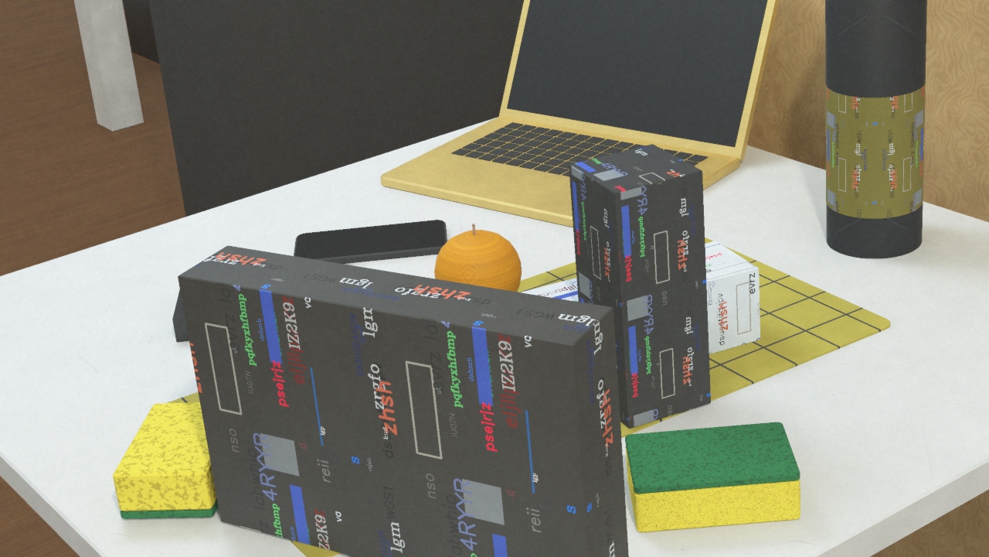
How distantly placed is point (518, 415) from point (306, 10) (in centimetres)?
160.3

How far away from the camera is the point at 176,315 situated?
1.507 metres

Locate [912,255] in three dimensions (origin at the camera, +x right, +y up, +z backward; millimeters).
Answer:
(383, 21, -1544)

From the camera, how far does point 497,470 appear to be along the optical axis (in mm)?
1064

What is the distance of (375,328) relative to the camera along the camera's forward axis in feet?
3.503

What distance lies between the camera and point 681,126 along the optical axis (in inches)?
71.76

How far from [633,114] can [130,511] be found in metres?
0.833

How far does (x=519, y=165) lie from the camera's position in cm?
181.1

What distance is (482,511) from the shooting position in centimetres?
108.5

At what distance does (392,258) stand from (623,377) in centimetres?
42.3

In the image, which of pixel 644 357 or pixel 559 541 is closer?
pixel 559 541

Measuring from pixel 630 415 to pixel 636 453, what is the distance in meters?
0.102

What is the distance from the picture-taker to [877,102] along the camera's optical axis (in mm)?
1482

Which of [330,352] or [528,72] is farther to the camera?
[528,72]

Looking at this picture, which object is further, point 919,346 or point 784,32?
point 784,32

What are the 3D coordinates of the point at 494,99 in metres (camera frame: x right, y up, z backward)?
(-0.001, 0.297, -2.796)

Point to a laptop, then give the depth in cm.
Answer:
(606, 100), 188.3 cm

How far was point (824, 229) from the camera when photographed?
1.616 meters
